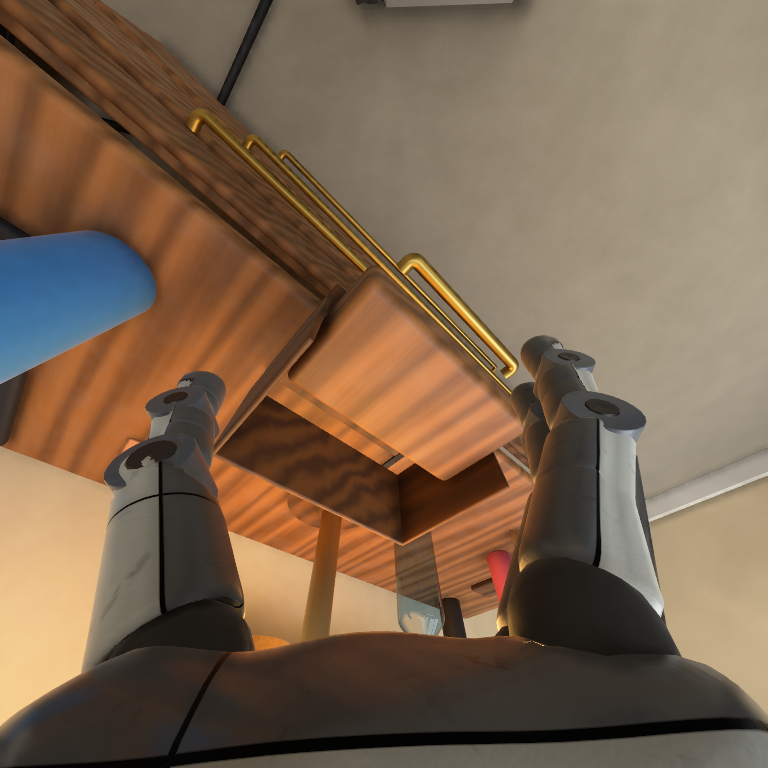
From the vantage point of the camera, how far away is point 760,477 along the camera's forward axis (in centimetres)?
169.0

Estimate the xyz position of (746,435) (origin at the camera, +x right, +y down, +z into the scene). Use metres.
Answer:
(2.147, 0.305, 1.656)

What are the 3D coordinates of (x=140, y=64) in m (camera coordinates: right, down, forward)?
(-0.398, -0.522, 0.457)

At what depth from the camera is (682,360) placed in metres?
1.356

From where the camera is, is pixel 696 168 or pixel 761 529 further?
pixel 761 529

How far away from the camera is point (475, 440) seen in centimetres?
34.2

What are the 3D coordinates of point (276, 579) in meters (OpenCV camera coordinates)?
(-0.332, 0.604, 0.863)

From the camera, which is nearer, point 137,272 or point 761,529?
point 137,272

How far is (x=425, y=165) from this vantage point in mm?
917

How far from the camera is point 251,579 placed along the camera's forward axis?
2.681ft

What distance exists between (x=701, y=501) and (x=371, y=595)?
224.6cm

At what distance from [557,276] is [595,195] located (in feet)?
0.894

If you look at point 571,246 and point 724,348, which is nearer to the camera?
point 571,246

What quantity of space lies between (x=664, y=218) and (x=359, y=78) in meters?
1.144

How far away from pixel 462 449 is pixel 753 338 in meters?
1.895

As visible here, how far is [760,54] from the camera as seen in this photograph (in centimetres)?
79.3

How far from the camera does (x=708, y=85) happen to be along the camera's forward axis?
82.6 centimetres

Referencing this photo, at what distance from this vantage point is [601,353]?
4.346 feet

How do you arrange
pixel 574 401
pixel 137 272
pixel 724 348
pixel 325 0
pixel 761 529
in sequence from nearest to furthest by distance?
pixel 574 401 → pixel 137 272 → pixel 325 0 → pixel 724 348 → pixel 761 529

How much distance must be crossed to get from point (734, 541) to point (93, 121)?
2.963 metres

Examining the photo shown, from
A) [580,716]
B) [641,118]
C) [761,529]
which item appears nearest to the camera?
[580,716]

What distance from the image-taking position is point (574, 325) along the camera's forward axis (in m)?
1.242

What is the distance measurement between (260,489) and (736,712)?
0.680m
